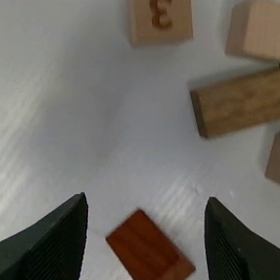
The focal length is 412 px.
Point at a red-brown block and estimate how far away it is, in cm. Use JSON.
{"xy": [149, 252], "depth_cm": 24.1}
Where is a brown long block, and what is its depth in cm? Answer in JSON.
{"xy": [243, 102], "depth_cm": 24.2}
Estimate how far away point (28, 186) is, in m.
0.241
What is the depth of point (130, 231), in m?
0.251
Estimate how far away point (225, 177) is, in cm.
26.3
